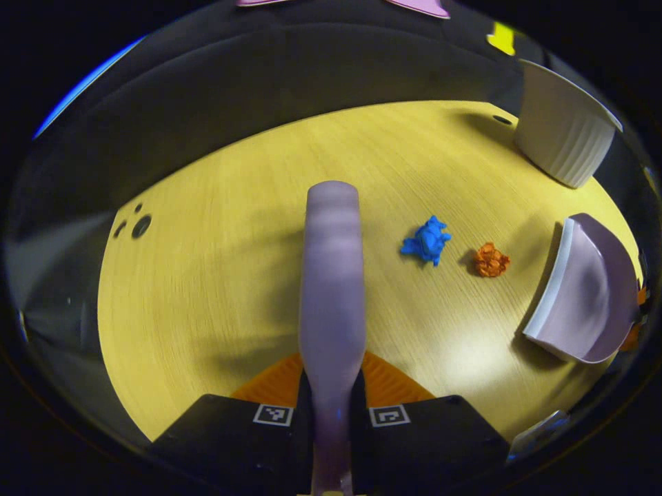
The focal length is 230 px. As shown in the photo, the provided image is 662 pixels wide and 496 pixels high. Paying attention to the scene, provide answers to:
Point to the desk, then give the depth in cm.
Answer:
(219, 275), 20.7 cm

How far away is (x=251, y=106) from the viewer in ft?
0.908

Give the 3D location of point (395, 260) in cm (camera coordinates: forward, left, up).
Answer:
(19.4, -5.9, -1.3)

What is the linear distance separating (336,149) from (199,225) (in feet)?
0.724

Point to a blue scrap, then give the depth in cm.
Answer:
(426, 241), 18.5 cm

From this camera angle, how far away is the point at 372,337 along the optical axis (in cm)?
16.6

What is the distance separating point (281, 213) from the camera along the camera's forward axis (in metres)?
0.236

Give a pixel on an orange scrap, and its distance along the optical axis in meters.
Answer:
(491, 260), 0.173 meters

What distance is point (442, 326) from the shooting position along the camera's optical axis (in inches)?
6.27

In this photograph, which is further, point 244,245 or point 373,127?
point 373,127

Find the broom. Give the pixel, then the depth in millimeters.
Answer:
(332, 275), 117 millimeters

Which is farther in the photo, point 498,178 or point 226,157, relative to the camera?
point 226,157

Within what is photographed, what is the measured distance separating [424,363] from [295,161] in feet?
1.009

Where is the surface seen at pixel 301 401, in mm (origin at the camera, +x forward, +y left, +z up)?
(75, 13, -78)

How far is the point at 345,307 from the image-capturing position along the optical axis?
109mm

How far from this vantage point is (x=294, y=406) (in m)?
0.071

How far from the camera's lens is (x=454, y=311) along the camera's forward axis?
0.535 ft

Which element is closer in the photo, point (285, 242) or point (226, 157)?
point (285, 242)

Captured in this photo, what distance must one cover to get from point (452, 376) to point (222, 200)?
13.43 inches

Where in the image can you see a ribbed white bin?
[560, 141]

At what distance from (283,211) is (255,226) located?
0.122ft

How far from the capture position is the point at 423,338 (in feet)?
0.516
